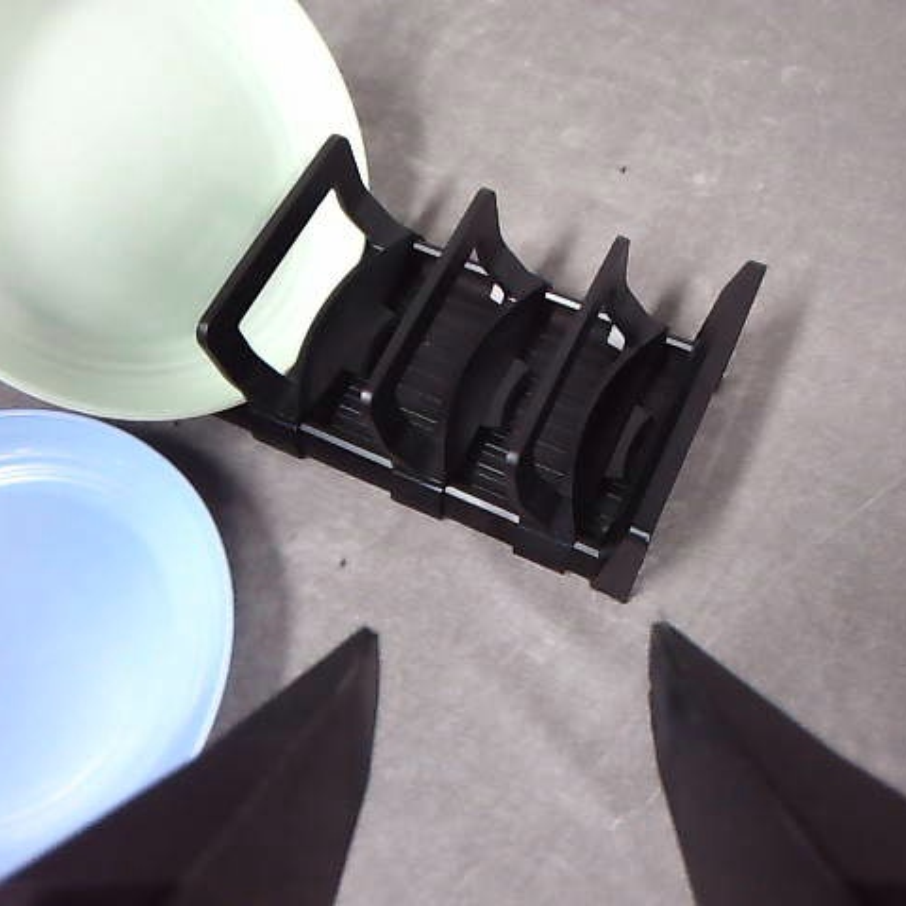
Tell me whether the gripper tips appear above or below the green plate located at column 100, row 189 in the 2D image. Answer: In the 2D image, the gripper tips are below the green plate located at column 100, row 189.
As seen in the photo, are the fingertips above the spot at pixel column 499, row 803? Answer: Yes.
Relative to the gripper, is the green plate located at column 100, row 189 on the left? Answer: yes
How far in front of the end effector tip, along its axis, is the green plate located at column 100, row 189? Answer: 24.7 cm ahead.
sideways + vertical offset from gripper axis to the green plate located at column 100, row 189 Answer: It's 16.1 cm to the left and 4.6 cm up in the gripper's frame.
